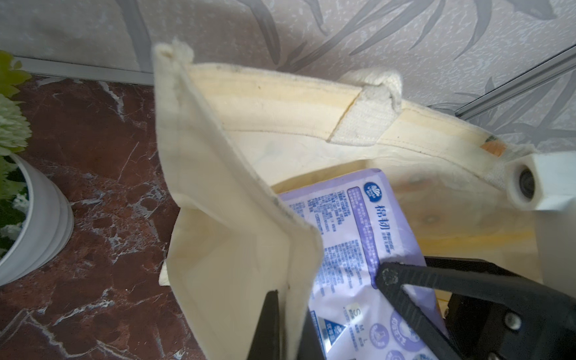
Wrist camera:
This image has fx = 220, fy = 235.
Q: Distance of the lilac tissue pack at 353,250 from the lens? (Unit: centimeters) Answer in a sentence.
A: The lilac tissue pack at 353,250 appears at a camera distance of 14.3cm.
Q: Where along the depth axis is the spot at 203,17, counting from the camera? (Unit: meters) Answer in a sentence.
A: The range from the camera to the spot at 203,17 is 0.302m.
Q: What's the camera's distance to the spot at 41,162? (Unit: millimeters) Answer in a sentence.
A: The estimated depth of the spot at 41,162 from the camera is 283mm.
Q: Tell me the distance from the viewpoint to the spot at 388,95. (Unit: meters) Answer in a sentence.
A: From where the picture was taken, the spot at 388,95 is about 0.131m away.
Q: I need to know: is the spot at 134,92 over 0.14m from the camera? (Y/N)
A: Y
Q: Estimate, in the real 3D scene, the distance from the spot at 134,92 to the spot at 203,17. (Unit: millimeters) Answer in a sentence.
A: The segment joining the spot at 134,92 and the spot at 203,17 has a length of 149mm.
